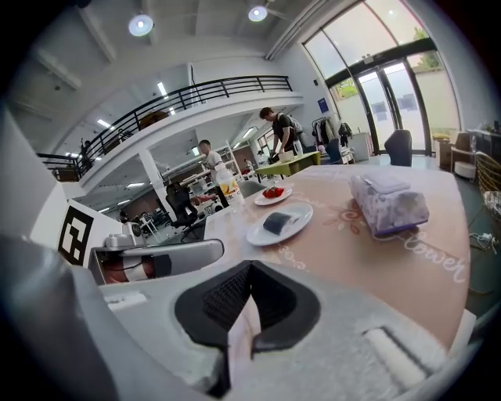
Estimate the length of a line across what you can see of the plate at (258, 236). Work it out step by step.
Actual size ≈ 16.6 cm
Opposite edges: (248, 240), (312, 208)
Size in pixels = sqrt((312 - 248)^2 + (240 - 208)^2) = 72 px
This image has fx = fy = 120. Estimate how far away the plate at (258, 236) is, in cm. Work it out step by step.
Depth = focal length * actual size / size in pixels = 120 * 16.6 / 72 = 27.7 cm
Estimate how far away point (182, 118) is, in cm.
231.8
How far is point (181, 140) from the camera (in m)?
3.10
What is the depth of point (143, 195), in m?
3.91
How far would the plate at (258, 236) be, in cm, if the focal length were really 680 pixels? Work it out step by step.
Depth = focal length * actual size / size in pixels = 680 * 16.6 / 72 = 156.8 cm
